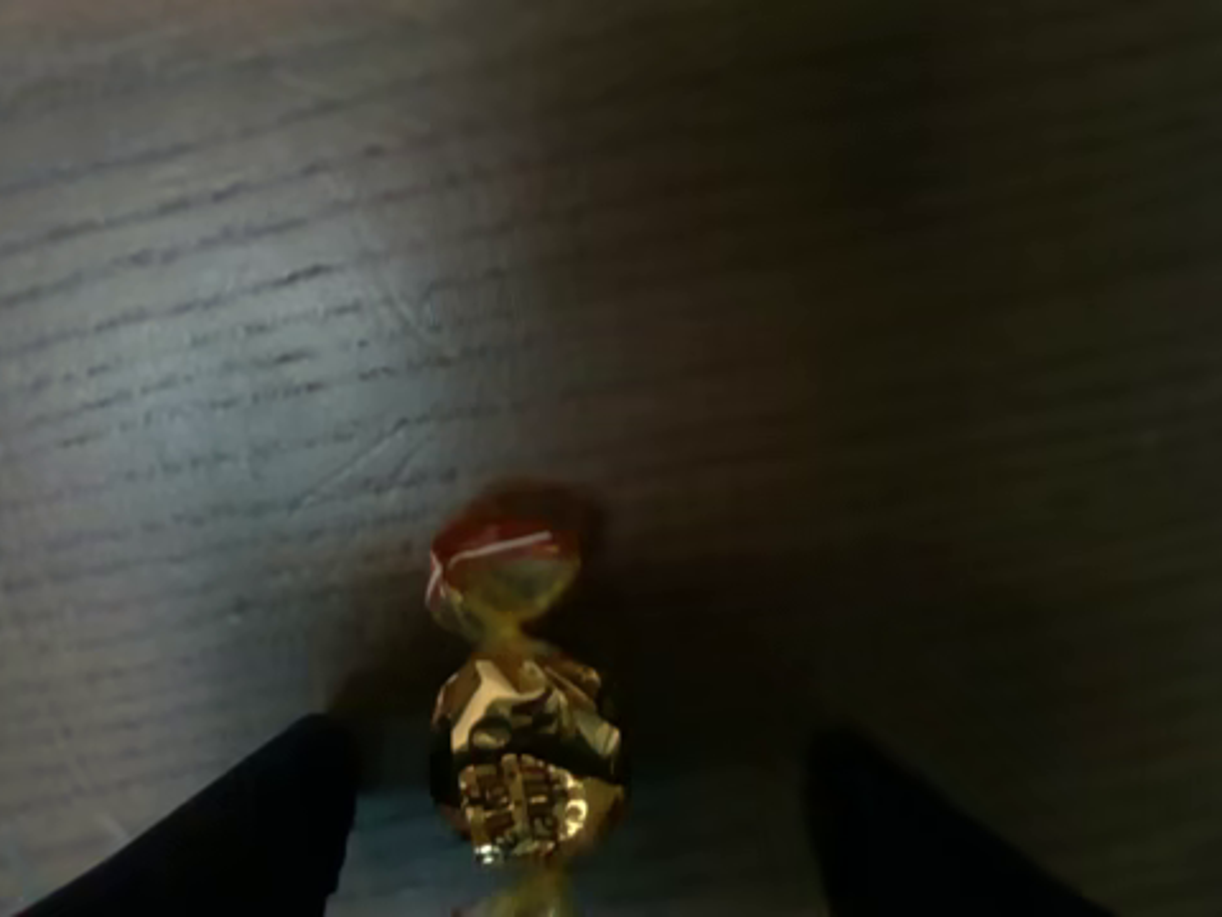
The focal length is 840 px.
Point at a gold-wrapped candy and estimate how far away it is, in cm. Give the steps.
Location: (528, 773)
Edges: (436, 703), (607, 698)
Apparent span = √((607 - 436)² + (703 - 698)²) = 171 px
Real span ≈ 1.7 cm
Depth = focal length × real span / apparent span = 840 × 1.7 / 171 = 8.4 cm
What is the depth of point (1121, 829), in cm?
10.6
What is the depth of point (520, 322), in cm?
9.0
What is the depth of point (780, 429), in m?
0.093
